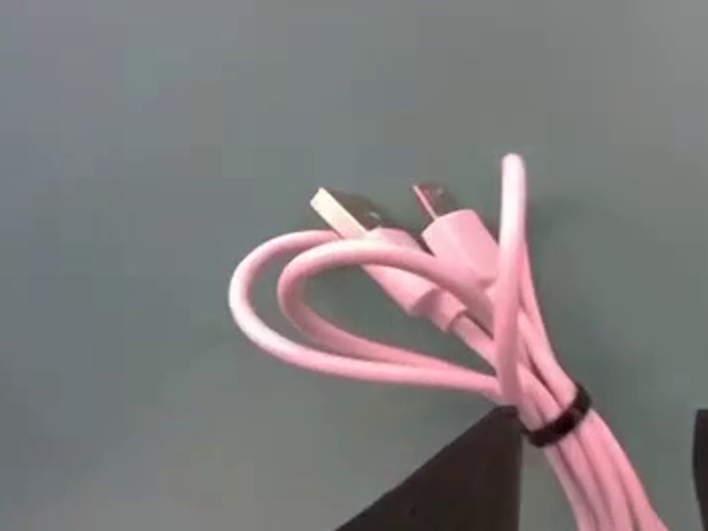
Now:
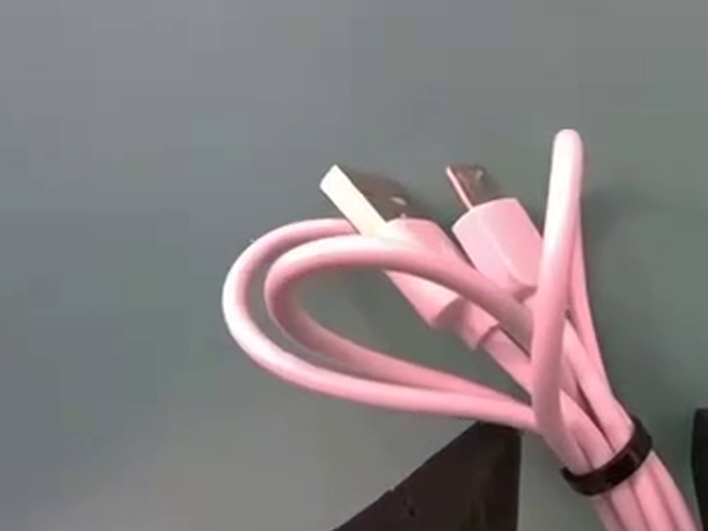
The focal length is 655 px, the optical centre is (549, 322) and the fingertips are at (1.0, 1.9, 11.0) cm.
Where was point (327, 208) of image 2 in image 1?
[314, 222]
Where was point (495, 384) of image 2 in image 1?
[463, 361]
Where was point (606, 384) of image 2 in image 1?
[552, 356]
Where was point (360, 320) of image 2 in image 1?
[343, 314]
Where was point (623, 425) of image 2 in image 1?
[568, 388]
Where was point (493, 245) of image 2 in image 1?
[456, 247]
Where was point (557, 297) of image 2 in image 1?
[512, 285]
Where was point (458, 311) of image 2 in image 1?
[432, 300]
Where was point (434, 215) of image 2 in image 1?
[404, 225]
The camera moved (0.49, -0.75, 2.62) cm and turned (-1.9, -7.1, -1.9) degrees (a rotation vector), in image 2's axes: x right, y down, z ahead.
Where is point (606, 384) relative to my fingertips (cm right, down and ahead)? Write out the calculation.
In image 1: (552, 356)
Lens distortion: small
With the camera's turn undone = (552, 356) rotated by (1.9, 7.1, 1.9) degrees = (633, 336)
Disparity in y = 336 − 384 = -48 px
Pixels from centre = 336 − 322 = 14 px
Depth = (focal length × move down − pixels from centre × move ahead) ÷ disparity = (655 × (-0.75) − 14 × 2.62) ÷ (-48) = (-491.25 − 36.68) ÷ (-48) = -527.93 ÷ (-48) = 11.0 cm
Right of the camera = (x − centre x) × depth ÷ focal length = (606 − 549) × 11.0 ÷ 655 = 1.0 cm
Down from the camera = (y − centre y) × depth ÷ focal length = (384 − 322) × 11.0 ÷ 655 = 1.0 cm
Offset = (right, down, depth) − fingertips = (1.0, 1.0, 11.0) − (1.0, 1.9, 11.0) = (0.0, -0.9, 0.0) cm
Between the fingers? yes
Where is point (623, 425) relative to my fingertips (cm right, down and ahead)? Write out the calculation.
In image 1: (568, 388)
Lens distortion: small
With the camera's turn undone = (568, 388) rotated by (1.9, 7.1, 1.9) degrees = (648, 369)
Disparity in y = 369 − 425 = -56 px
Pixels from centre = 369 − 322 = 47 px
Depth = (focal length × move down − pixels from centre × move ahead) ÷ disparity = (655 × (-0.75) − 47 × 2.62) ÷ (-56) = (-491.25 − 123.14) ÷ (-56) = -614.39 ÷ (-56) = 11.0 cm
Right of the camera = (x − centre x) × depth ÷ focal length = (623 − 549) × 11.0 ÷ 655 = 1.2 cm
Down from the camera = (y − centre y) × depth ÷ focal length = (425 − 322) × 11.0 ÷ 655 = 1.7 cm
Offset = (right, down, depth) − fingertips = (1.2, 1.7, 11.0) − (1.0, 1.9, 11.0) = (0.2, -0.2, 0.0) cm
Between the fingers? yes
